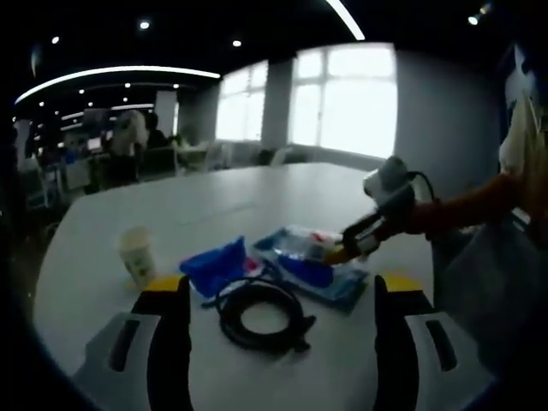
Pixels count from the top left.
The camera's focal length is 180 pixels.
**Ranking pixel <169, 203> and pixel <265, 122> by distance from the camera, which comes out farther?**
Pixel <265, 122>.

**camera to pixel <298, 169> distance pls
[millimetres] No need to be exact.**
Around 1434 millimeters.

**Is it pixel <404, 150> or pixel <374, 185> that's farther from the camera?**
Pixel <404, 150>.

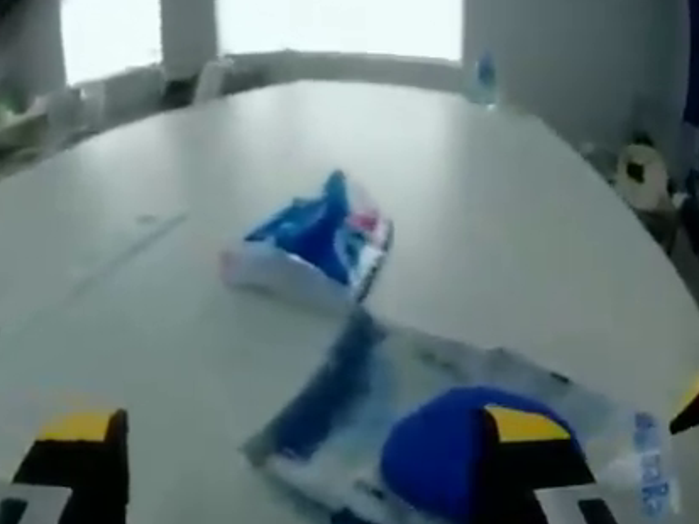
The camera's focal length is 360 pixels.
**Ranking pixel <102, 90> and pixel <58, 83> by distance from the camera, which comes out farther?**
Pixel <58, 83>.

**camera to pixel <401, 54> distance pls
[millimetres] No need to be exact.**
Around 1929 millimeters.

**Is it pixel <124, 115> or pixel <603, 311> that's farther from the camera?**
Pixel <124, 115>.

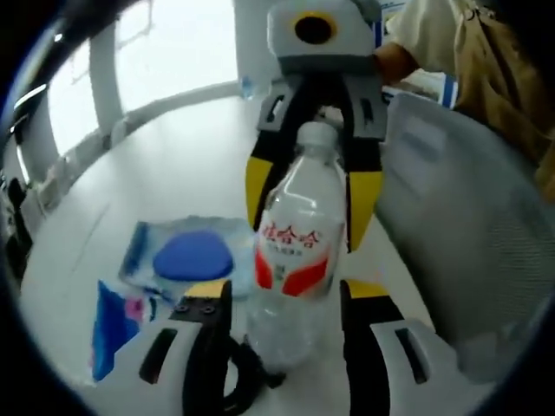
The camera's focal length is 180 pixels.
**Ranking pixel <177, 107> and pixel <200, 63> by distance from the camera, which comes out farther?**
Pixel <177, 107>.

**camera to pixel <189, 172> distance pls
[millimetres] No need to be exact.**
Around 373 millimeters.

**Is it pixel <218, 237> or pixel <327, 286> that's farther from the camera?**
Pixel <218, 237>.

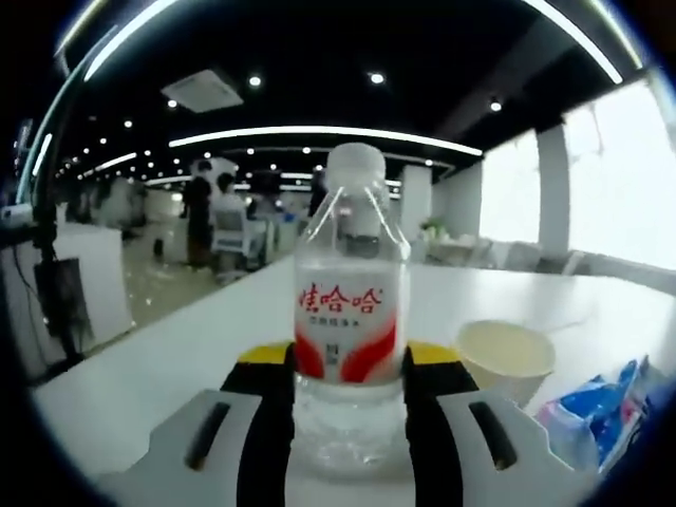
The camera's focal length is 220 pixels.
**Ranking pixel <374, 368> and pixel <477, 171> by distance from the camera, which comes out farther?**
Pixel <477, 171>.

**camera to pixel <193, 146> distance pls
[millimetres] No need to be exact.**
Around 3849 millimeters.

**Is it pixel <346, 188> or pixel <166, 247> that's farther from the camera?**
Pixel <166, 247>.

